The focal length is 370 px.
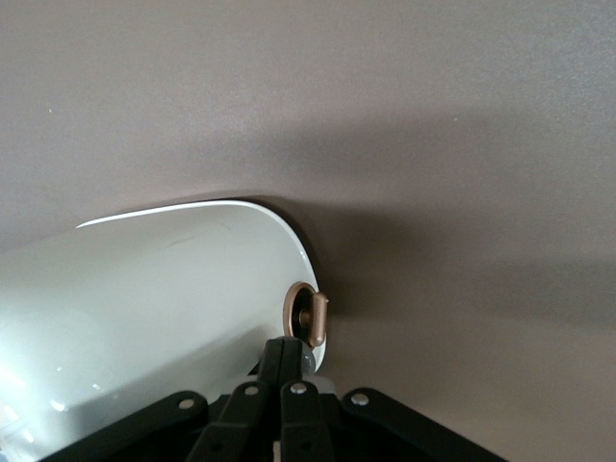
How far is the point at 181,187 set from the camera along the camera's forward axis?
0.264 meters

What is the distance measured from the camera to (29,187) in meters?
0.330

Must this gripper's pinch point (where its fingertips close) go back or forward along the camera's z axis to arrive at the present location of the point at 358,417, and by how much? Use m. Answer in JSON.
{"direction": "back", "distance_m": 0.055}

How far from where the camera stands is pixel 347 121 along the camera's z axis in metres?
0.206

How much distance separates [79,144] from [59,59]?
0.062 meters

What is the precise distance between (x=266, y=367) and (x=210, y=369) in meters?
0.025

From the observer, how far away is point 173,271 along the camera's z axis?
152 millimetres

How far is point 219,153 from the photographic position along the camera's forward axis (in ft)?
0.800

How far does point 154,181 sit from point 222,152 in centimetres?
6.6

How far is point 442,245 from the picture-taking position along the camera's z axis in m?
0.207

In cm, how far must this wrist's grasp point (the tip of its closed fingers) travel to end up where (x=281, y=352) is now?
2.1

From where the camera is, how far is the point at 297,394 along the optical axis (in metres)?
0.107

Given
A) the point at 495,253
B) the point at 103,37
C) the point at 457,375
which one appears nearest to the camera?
the point at 495,253

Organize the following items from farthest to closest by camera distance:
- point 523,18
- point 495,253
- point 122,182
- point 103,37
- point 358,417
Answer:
point 122,182
point 103,37
point 495,253
point 523,18
point 358,417

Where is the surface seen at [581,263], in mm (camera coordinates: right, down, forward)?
(134, 16, 183)

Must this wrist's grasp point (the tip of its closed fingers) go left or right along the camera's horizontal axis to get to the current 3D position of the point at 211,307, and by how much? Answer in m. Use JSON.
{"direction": "left", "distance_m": 0.031}

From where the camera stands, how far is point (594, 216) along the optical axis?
6.89 inches

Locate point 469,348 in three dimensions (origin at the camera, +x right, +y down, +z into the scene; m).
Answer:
(0.093, 0.069, 0.218)

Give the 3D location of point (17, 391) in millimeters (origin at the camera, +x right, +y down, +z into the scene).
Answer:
(-83, 45, 104)

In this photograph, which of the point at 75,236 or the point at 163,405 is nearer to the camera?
the point at 163,405

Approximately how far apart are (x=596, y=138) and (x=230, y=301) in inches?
7.05

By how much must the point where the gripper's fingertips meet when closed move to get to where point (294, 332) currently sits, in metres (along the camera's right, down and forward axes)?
(0.000, -0.002, 0.035)

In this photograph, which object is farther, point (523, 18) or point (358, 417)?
point (523, 18)

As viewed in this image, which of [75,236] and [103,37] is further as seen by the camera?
[103,37]

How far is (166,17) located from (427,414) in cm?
30.5

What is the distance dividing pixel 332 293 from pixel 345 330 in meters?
0.028

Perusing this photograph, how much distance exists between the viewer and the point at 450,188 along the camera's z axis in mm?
196
